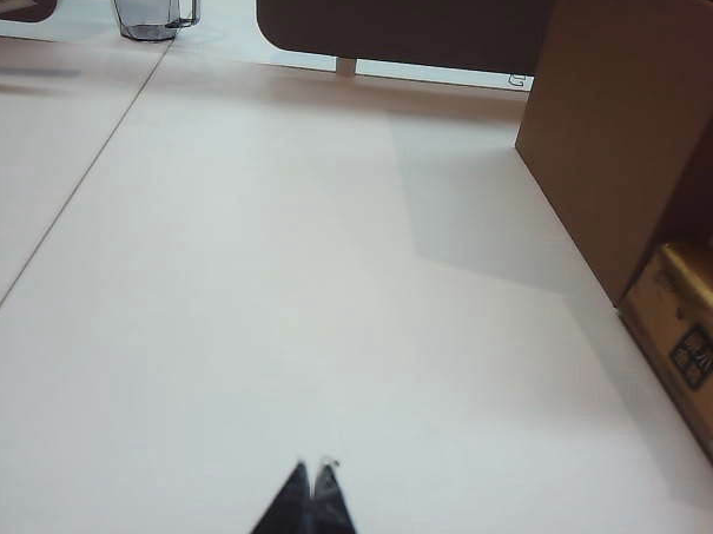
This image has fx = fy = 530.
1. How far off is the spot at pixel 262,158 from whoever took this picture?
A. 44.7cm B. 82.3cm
A. 44.7cm
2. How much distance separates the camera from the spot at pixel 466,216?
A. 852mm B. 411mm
B. 411mm
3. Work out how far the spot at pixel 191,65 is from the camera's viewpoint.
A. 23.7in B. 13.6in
A. 23.7in
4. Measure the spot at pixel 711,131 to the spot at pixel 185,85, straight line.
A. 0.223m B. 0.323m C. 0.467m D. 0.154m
C. 0.467m
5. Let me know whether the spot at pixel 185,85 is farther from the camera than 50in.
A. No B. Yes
A. No
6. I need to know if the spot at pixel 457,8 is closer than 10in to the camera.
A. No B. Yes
A. No
